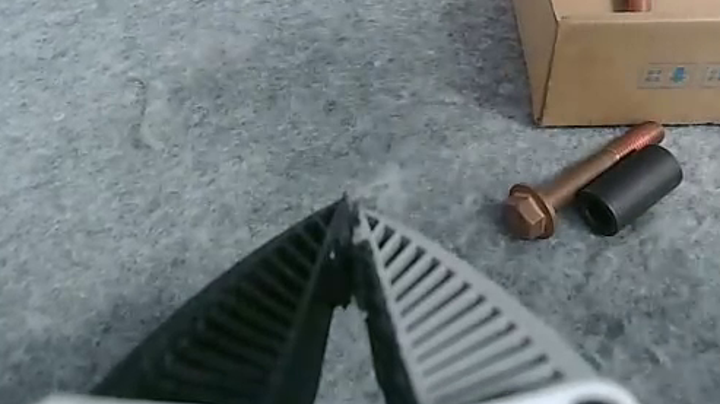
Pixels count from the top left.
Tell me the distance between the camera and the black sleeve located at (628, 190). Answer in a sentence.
It's about 9 inches away.

